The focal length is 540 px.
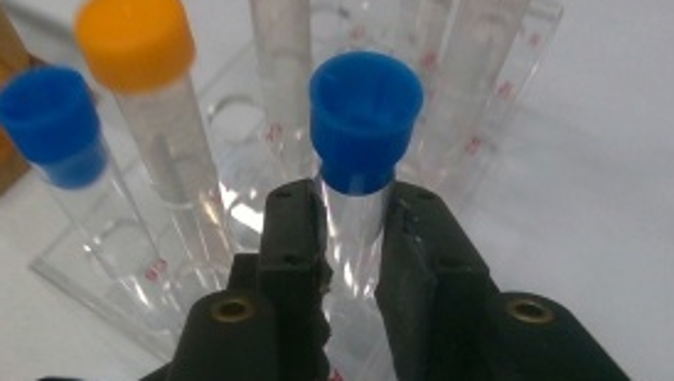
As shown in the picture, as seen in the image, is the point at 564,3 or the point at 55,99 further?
the point at 564,3

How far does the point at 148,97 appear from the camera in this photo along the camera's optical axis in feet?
0.331

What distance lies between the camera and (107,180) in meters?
0.106

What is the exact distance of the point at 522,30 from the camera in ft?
0.560

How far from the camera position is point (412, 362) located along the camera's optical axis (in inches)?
3.13

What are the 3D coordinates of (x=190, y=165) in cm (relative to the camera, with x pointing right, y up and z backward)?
(-3.4, 0.6, -12.3)

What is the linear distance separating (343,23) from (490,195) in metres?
0.095

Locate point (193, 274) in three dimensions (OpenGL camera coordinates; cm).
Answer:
(-3.4, -2.0, -12.3)

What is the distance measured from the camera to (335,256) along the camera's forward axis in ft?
0.304

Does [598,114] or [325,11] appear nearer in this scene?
[325,11]

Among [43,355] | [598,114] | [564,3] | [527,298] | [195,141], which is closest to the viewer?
[527,298]

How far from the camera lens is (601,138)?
0.241 meters

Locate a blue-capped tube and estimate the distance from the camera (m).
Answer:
(365,119), 0.065 m

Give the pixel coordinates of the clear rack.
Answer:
(146, 274)

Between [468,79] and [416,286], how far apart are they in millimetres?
91

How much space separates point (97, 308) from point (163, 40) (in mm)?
63

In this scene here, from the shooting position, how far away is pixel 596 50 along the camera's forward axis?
0.890ft

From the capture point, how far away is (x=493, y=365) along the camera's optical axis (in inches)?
2.65

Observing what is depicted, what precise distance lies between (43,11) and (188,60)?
0.235 metres
